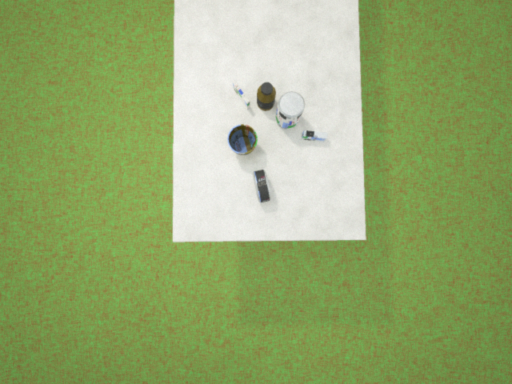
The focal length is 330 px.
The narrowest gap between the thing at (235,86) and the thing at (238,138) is 6.7 cm.
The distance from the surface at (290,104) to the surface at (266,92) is 6.9 cm.
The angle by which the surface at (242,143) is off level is 0°.
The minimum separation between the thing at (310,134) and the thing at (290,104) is 2.8 cm.
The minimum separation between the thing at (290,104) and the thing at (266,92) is 1.8 cm.
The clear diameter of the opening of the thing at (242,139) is 7.1 cm.
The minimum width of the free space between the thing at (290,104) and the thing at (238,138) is 7.4 cm.
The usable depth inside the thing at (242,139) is 7.9 cm.
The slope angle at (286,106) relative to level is 0°.
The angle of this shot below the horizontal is 86°.
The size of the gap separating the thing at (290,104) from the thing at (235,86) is 7.5 cm.
